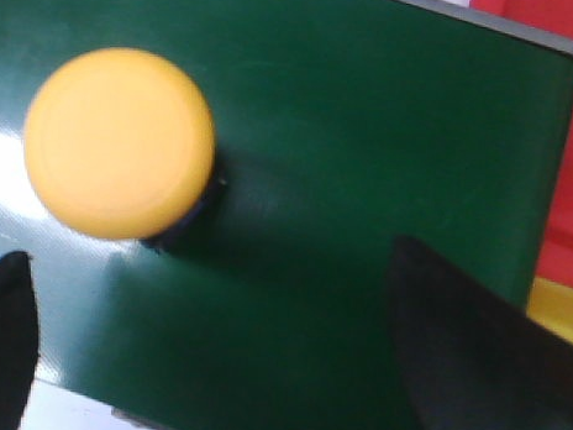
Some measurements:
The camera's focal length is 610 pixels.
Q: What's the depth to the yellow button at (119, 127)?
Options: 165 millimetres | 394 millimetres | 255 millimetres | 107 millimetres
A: 107 millimetres
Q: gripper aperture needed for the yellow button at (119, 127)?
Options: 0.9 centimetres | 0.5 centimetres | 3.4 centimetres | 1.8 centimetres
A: 3.4 centimetres
